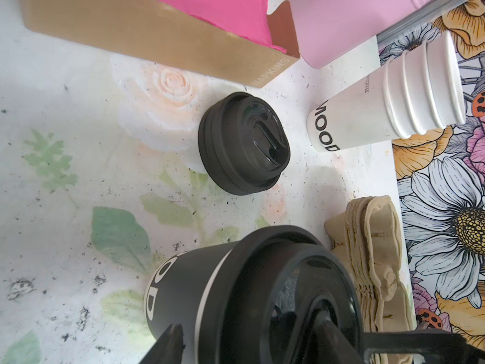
<question>Which way must you shift to be aligned with the white paper cup seen at (x=442, y=61): left or right?</question>
<answer>right</answer>
<question>Tell me how much farther the gripper must advance to line up with the black lid seen at (x=243, y=148). Report lengths in centimetres.</question>
<answer>13.3 centimetres</answer>
<question>For the black lid seen at (x=243, y=148), what's the left/right correction for the gripper in centimetres?</question>
<answer>0.7 centimetres left</answer>
